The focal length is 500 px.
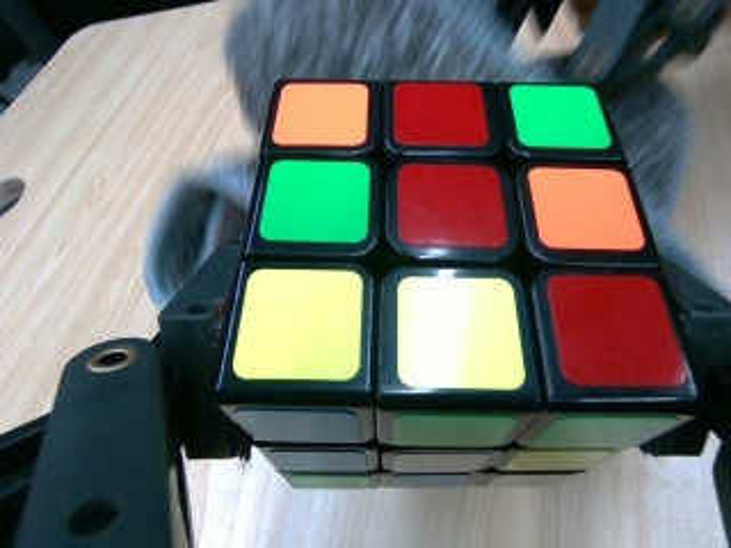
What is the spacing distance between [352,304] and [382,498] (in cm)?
13.8

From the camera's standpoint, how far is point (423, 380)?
0.07m

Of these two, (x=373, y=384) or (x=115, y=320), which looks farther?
(x=115, y=320)

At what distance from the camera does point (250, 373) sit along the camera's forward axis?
0.07 metres

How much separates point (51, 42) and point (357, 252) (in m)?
1.35

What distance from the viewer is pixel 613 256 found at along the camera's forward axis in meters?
0.07

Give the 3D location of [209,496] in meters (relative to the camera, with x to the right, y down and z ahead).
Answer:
(-0.064, 0.091, 0.205)

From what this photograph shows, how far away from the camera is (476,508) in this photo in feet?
0.57

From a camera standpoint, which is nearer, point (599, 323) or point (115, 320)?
point (599, 323)

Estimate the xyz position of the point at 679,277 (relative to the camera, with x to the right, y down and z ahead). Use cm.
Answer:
(5.5, 0.1, 8.3)

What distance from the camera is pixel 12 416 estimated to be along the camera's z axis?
26.2 cm

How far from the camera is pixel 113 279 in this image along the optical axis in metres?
0.30

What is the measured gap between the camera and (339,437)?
78 mm

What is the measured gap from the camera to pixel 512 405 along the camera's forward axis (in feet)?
0.21

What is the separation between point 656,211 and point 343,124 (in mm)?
97

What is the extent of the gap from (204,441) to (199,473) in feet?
0.48
